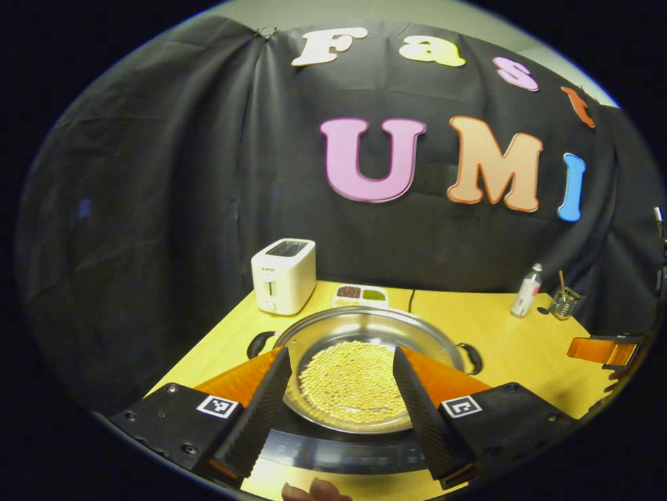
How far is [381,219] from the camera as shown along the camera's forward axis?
649 millimetres

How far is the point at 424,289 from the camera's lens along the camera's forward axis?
28.20 inches

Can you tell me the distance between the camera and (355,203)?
65.1cm

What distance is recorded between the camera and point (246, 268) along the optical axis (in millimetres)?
797

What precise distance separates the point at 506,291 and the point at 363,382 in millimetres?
696

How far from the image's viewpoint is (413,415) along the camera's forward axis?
75 millimetres

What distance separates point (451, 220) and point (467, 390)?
61.9cm

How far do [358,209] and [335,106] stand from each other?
0.389 metres

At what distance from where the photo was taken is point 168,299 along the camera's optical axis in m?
0.473

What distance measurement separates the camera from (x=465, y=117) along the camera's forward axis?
444mm

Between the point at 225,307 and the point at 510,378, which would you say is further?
the point at 225,307

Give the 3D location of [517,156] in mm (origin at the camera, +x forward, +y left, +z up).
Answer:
(434, -543, 328)

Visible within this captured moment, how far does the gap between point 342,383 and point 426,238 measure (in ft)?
1.713

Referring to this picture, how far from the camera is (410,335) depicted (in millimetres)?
362

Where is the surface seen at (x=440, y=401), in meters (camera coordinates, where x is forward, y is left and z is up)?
(0.066, -0.046, -0.074)

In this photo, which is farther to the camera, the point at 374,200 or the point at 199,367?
the point at 374,200

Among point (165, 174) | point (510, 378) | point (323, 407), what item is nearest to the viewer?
point (323, 407)

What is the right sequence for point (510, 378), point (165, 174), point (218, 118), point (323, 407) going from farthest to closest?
point (218, 118), point (165, 174), point (510, 378), point (323, 407)

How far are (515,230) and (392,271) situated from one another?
45.2 centimetres

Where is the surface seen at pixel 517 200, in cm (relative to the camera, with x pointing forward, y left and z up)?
(49.3, -56.0, 17.9)

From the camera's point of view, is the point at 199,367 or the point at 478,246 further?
the point at 478,246

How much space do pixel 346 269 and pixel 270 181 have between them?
0.426 meters

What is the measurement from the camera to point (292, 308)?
1.721ft
